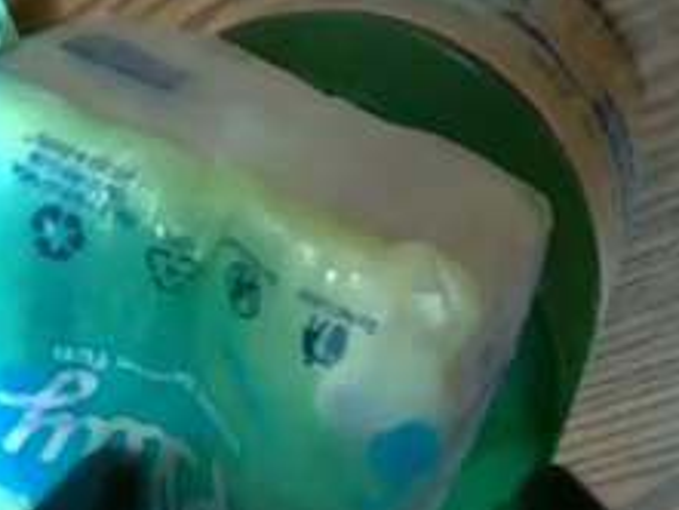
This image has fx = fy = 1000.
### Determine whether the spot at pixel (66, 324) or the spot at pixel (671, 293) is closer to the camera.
spot at pixel (66, 324)

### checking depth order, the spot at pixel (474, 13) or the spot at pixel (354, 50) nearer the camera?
spot at pixel (354, 50)

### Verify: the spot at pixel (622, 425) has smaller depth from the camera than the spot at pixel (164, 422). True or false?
False

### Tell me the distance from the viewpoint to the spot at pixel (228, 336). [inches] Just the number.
3

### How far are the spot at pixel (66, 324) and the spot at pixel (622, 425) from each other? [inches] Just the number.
6

